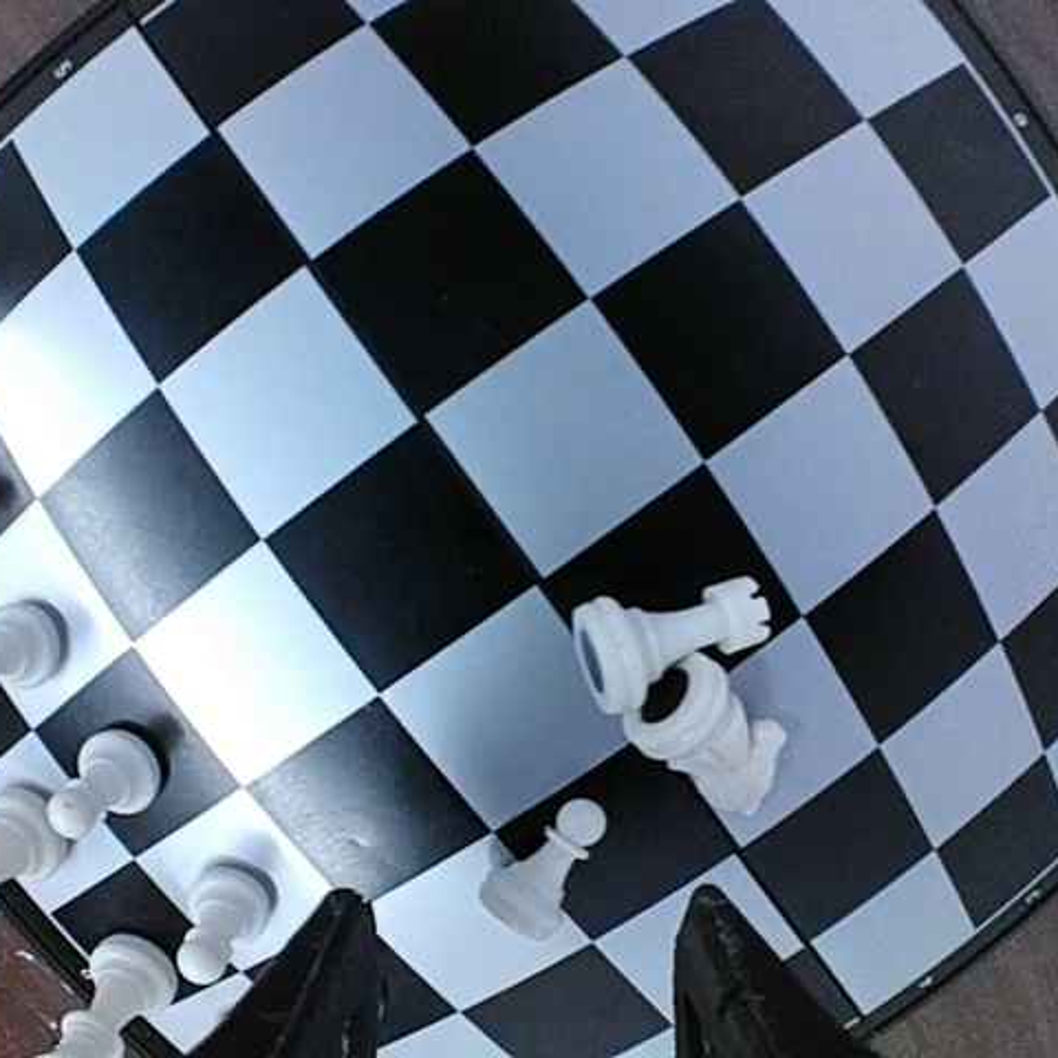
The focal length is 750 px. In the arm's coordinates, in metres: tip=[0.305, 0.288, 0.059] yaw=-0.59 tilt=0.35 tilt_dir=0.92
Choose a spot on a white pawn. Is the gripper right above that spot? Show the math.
White pawn: at (523, 893)
Spot straight below the gripper: (518, 828)
Gap right in the picture ≈ 0.001 m
Gap up in the picture ≈ -0.009 m
Picture right, in the arm's axes = (cos(yaw), sin(yaw)) = (cos(-0.59), sin(-0.59)) = (0.831, -0.556)
Picture up, in the arm's axes = (-sin(yaw), cos(yaw)) = (0.556, 0.831)
Move = gap right × picture right + gap up × picture up = 0.001 × (0.831, -0.556) + (-0.009) × (0.556, 0.831) = (-0.004, -0.008) m
Goal = tip + move = (0.305, 0.288) + (-0.004, -0.008) = (0.301, 0.280) m
Length of the move = √((-0.004)² + (-0.008)²) = 0.009 m
Lined up (within 0.02 m)? 0.009 < 0.02, so yes
